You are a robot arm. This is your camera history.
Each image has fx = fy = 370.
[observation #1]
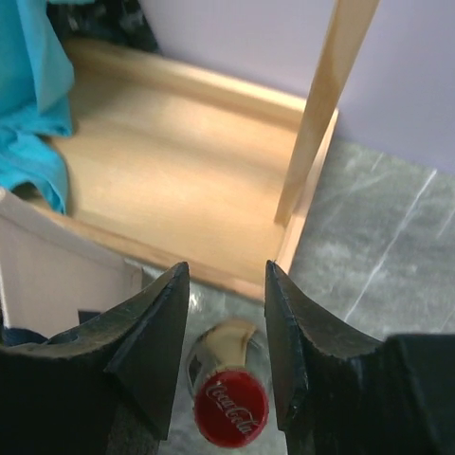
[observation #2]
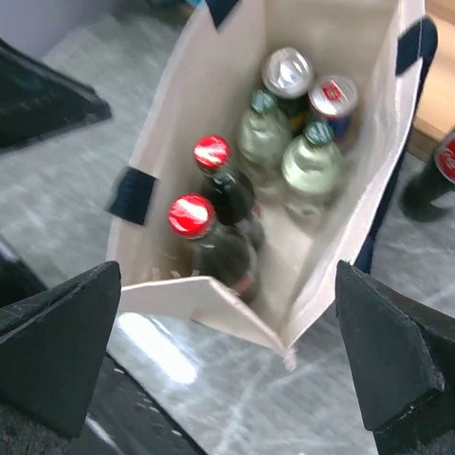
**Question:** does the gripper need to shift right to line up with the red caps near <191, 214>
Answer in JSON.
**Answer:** {"value": false}

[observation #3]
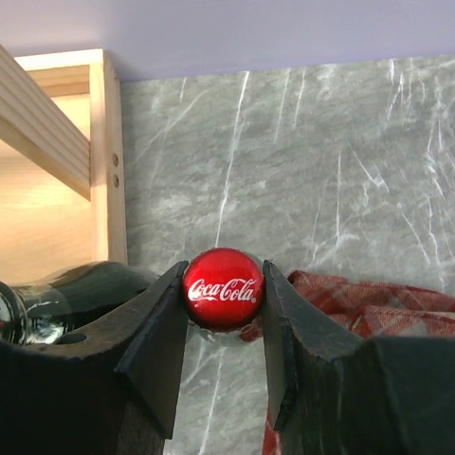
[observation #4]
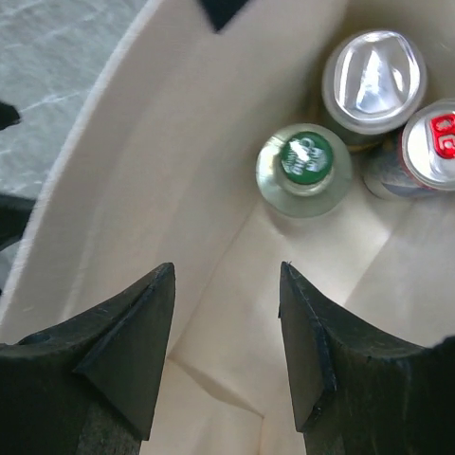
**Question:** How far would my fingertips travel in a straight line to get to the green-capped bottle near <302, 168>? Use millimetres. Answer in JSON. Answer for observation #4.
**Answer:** {"value_mm": 70}

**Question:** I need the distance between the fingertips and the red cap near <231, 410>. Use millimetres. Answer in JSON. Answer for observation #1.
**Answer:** {"value_mm": 50}

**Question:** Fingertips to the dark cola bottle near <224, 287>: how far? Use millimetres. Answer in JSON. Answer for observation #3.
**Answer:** {"value_mm": 29}

